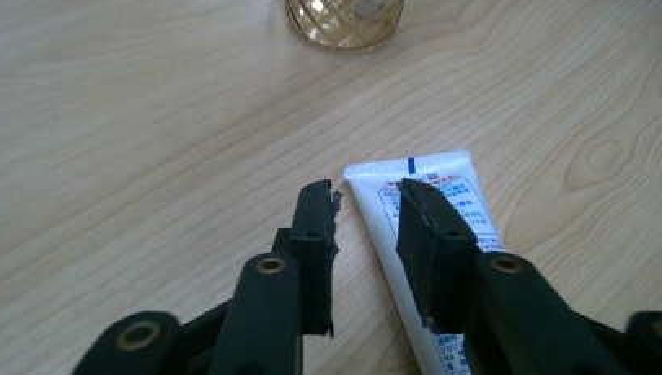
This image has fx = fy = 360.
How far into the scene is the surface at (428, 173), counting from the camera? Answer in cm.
About 16.6cm
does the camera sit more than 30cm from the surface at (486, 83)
No
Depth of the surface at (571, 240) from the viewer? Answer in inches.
About 6.3in
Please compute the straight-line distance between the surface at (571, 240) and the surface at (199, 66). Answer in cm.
About 21.2cm
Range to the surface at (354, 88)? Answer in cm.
About 19.9cm
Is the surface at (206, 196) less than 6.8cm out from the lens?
No
